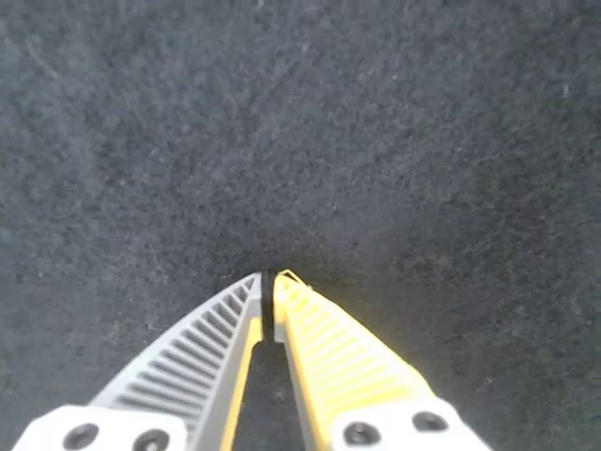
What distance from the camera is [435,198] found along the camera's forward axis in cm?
10.4

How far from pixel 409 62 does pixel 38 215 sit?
0.306 ft

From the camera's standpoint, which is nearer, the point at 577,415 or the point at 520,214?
the point at 520,214

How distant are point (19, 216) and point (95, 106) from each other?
3.5 centimetres

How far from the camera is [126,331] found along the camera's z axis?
4.65 inches

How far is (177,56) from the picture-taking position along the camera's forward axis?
0.294 feet

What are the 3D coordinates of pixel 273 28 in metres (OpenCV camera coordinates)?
(-0.003, -0.039, 0.088)

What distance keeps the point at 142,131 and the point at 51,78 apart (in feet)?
0.068

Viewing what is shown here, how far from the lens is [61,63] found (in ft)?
0.295

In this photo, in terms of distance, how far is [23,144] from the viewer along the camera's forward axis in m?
0.097

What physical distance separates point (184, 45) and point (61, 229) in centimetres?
5.4

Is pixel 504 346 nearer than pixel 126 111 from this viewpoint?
No

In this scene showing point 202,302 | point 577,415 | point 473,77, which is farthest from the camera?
point 577,415

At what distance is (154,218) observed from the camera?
0.344ft

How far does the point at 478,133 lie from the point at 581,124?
0.023m

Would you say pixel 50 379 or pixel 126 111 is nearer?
pixel 126 111

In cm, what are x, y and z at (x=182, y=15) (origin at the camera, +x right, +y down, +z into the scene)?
(-2.2, -4.1, 8.7)

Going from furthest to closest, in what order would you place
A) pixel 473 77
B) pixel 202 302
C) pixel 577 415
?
pixel 577 415 > pixel 202 302 > pixel 473 77

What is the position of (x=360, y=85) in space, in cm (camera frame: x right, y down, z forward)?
(1.5, -2.9, 9.3)

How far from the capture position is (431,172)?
101mm

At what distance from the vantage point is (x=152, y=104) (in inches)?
3.68

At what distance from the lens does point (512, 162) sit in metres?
0.101

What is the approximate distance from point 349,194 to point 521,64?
0.046 metres
